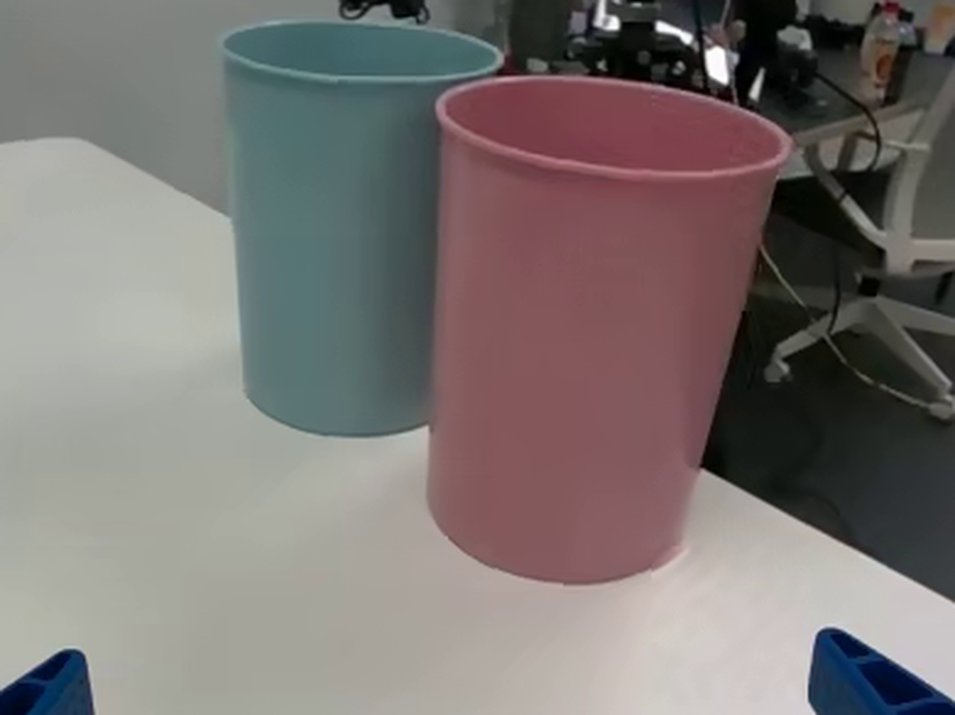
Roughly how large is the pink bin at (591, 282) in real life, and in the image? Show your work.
True size: about 26.5 cm
Edges: (602, 580), (615, 80)
Size in pixels = sqrt((615 - 602)^2 + (580 - 80)^2) = 500 px
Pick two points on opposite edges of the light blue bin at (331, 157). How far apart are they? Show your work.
True size: about 26.3 cm
Edges: (362, 25), (362, 434)
Size in pixels = 434 - 25 = 409 px
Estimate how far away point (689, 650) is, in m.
0.465
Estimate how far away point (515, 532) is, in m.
0.489
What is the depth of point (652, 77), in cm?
101.3
